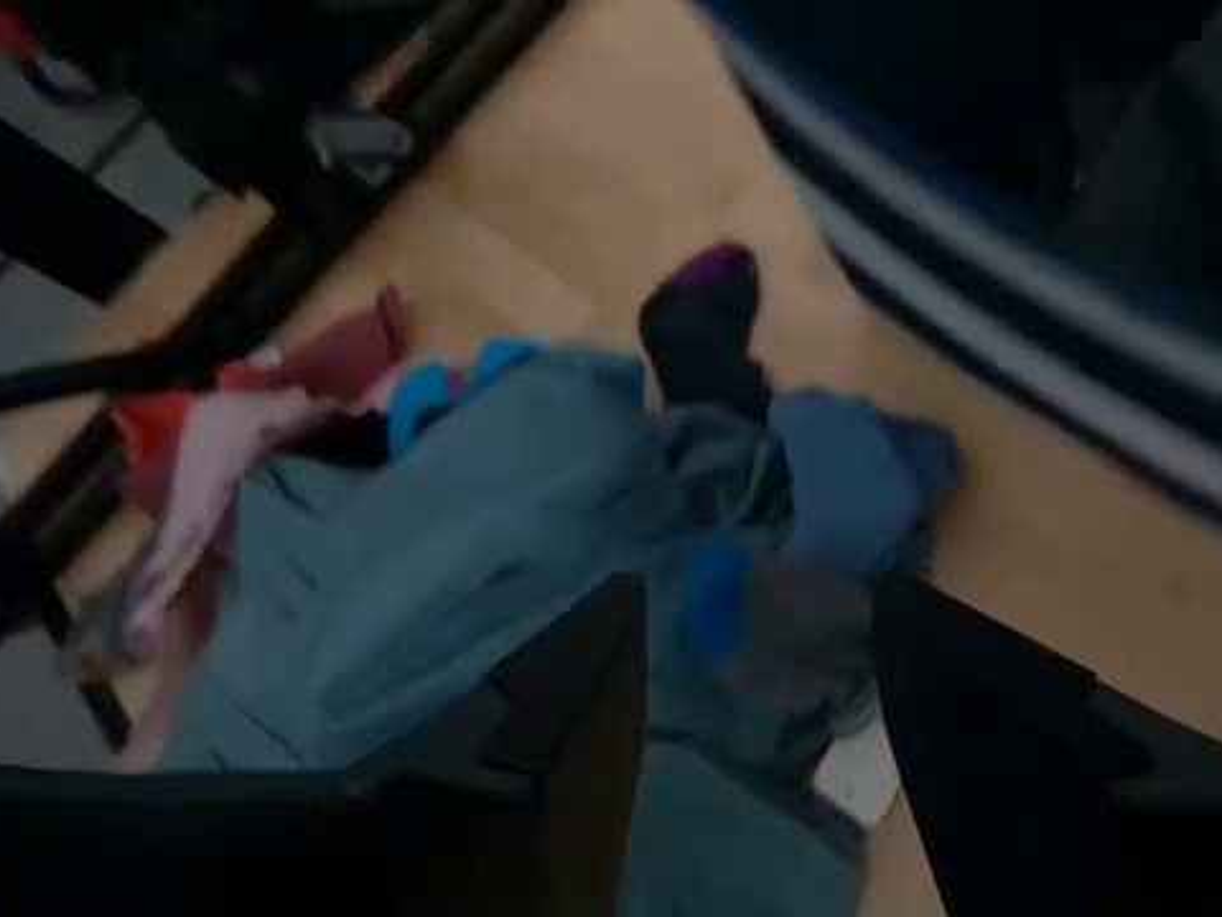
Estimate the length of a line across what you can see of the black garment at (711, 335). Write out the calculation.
Physical span ≈ 6.6 cm
Endpoints: (643, 343), (750, 332)
Span in pixels = √((750 - 643)² + (343 - 332)²) = 108 px
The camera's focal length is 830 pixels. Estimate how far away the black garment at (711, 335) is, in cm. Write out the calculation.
Depth = focal length · physical span / span in pixels = 830 · 6.6 / 108 = 50.7 cm
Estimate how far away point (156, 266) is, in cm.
70.2
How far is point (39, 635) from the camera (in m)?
0.622
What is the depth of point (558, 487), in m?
0.349
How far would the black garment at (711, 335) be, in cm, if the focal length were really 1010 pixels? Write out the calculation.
Depth = focal length · physical span / span in pixels = 1010 · 6.6 / 108 = 61.7 cm
